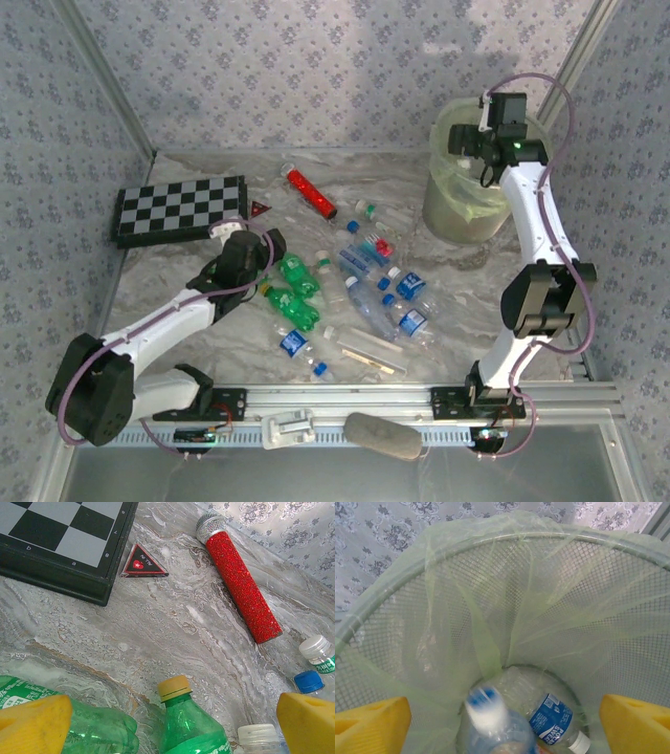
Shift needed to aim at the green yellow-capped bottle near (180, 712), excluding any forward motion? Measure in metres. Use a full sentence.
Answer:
In the wrist camera view, aligning the jaws with the green yellow-capped bottle near (180, 712) takes a move of 0.007 metres to the right and 0.071 metres down.
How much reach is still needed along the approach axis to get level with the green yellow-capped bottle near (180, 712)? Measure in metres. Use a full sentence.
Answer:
Moving straight along its axis, the tool tip reaches the level of the green yellow-capped bottle near (180, 712) after 0.060 metres.
